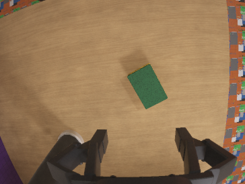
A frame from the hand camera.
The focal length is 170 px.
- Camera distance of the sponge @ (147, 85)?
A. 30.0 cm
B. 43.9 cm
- B
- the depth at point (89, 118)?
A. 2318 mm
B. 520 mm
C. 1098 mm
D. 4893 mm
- B
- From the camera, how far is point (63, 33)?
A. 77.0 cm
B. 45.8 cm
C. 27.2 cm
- B
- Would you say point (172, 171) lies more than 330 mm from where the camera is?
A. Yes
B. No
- A
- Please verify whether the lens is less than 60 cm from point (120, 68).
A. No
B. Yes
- B
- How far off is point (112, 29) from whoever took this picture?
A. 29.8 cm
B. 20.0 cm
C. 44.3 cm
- C
